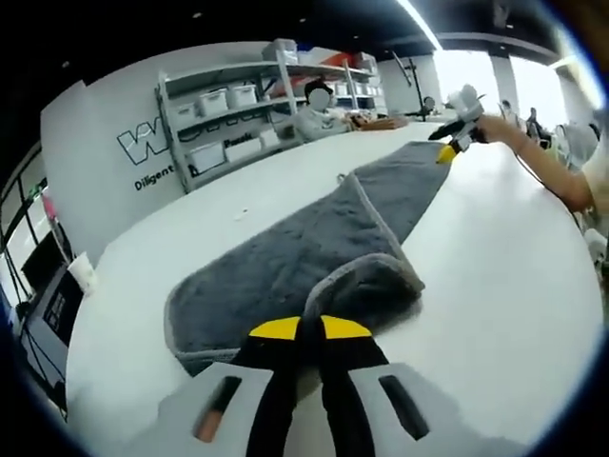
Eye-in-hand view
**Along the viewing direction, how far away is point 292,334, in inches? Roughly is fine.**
4

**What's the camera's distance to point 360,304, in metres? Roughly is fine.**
0.14

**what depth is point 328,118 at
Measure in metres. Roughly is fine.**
1.54

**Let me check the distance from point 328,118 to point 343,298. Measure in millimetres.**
1722

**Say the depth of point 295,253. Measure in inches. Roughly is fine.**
8

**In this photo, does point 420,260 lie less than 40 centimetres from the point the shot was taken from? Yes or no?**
Yes

